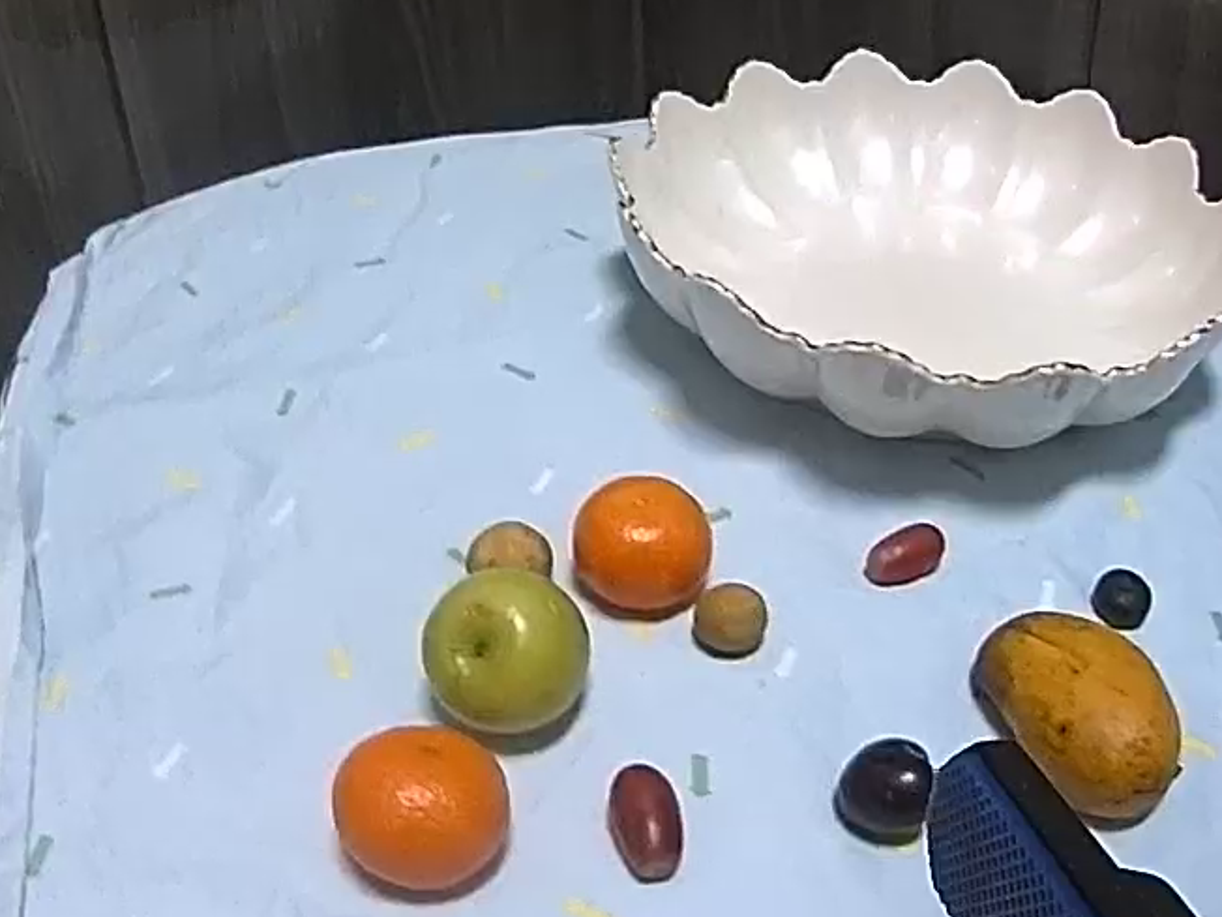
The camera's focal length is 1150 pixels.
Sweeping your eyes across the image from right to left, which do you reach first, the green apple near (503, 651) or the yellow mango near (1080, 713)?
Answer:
The yellow mango.
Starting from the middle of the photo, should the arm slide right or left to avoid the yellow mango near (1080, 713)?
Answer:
Left.
